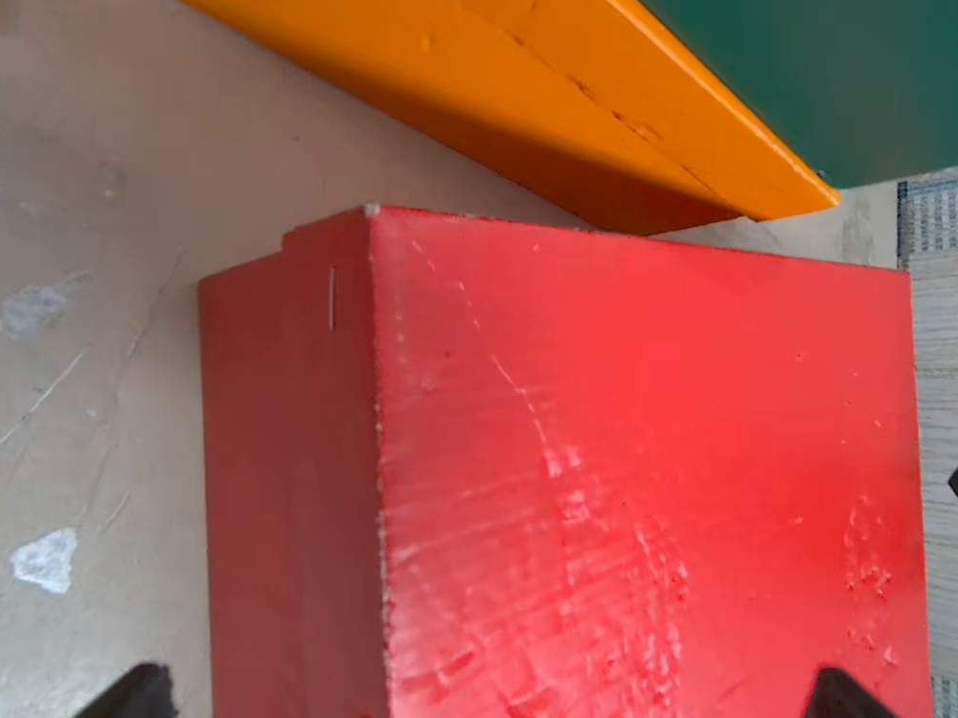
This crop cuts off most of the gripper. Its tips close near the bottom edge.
Give me the side offset to the red box at 568,499, measured from the fingertips.
Answer: Right by 1.8cm
Along the tool's pointing axis, how far past the tip is the red box at 568,499?
A: 6.8cm
B: 3.4cm
Answer: A
